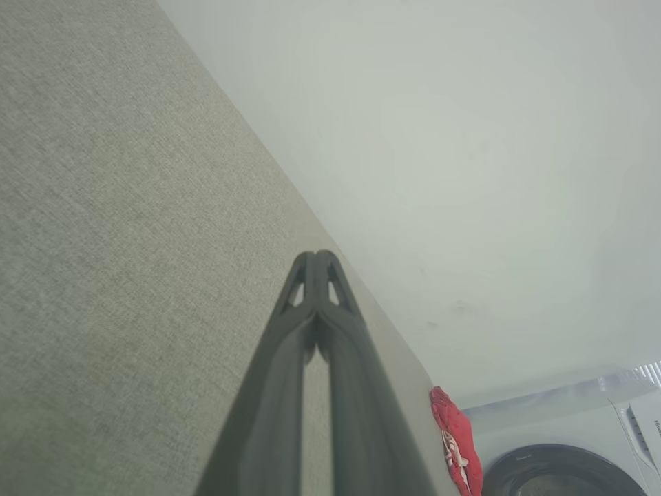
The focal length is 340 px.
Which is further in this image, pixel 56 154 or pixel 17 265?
pixel 56 154

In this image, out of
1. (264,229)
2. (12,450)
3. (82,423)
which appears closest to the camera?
(12,450)

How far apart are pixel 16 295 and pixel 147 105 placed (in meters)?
0.167

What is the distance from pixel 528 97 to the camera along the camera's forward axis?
1.903 feet

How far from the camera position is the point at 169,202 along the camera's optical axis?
0.742 ft

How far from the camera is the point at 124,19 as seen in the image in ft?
0.879

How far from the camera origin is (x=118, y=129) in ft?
0.693

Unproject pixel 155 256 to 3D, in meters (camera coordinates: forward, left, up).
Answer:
(0.201, 0.104, -0.005)

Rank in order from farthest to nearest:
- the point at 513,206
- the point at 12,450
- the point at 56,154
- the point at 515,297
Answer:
the point at 515,297, the point at 513,206, the point at 56,154, the point at 12,450

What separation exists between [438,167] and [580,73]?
27.7cm

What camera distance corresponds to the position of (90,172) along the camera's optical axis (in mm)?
183

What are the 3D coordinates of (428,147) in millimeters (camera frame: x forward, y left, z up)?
(642, -187, 192)

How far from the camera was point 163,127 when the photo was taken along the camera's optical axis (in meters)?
0.252

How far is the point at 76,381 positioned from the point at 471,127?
25.96 inches

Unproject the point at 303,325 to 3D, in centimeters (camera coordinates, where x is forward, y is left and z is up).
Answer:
(7.5, 0.6, -1.7)

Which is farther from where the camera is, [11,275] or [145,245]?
[145,245]

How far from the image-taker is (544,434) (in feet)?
3.817

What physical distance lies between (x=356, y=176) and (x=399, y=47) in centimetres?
24.0

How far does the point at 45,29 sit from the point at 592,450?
61.06 inches

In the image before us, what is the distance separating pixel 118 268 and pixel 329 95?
50.2 cm

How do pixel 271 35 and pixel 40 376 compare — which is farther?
pixel 271 35

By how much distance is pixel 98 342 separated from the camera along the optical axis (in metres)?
0.157

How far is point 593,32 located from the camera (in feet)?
1.685
